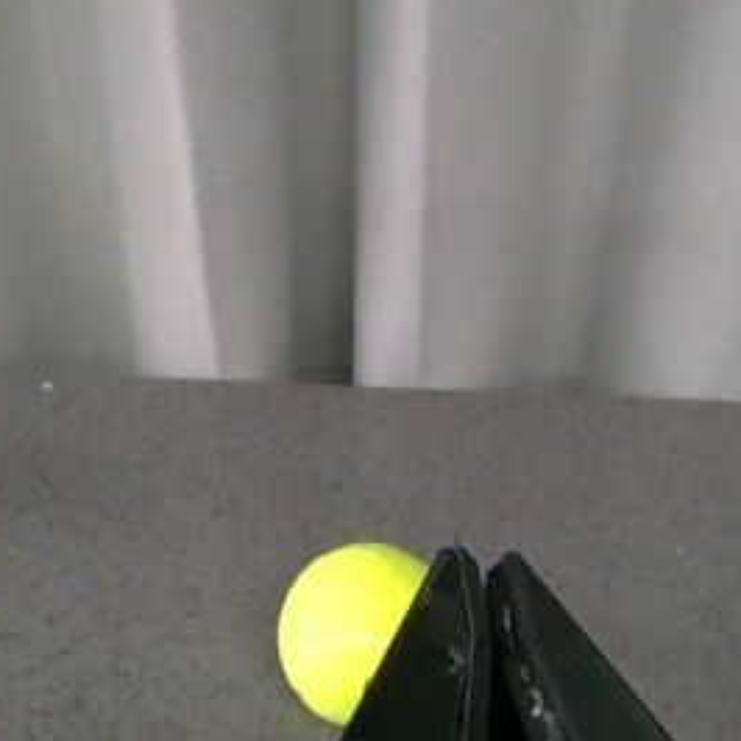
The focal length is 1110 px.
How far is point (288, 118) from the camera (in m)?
0.56
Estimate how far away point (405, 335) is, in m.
0.60
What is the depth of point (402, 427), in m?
0.59
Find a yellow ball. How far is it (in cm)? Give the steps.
Pixel: (341, 628)
Edges: (299, 698), (376, 543)
Apparent size = √((376 − 299)² + (698 − 543)²) = 173 px
Actual size ≈ 6.2 cm
Distance from the camera = focal length × actual size / apparent size = 1110 × 6.2 / 173 = 39.8 cm
